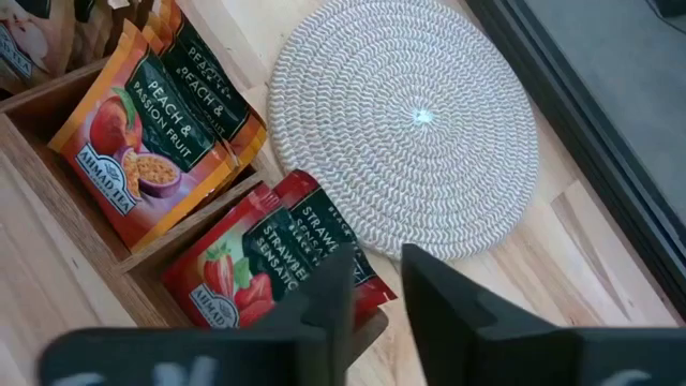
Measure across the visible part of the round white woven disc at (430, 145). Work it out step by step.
True size ~ 19.4 cm
Endpoints: (302, 23), (512, 224)
Apparent size = sqrt((512 - 302)**2 + (224 - 23)**2) = 291 px
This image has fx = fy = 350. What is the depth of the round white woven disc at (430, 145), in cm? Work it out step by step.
Depth = focal length * true size / apparent size = 350 * 19.4 / 291 = 23.3 cm
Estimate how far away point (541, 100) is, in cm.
27.4
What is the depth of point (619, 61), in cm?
165.6
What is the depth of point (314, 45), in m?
0.226
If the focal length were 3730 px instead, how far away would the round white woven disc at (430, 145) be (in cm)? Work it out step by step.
Depth = focal length * true size / apparent size = 3730 * 19.4 / 291 = 248.7 cm
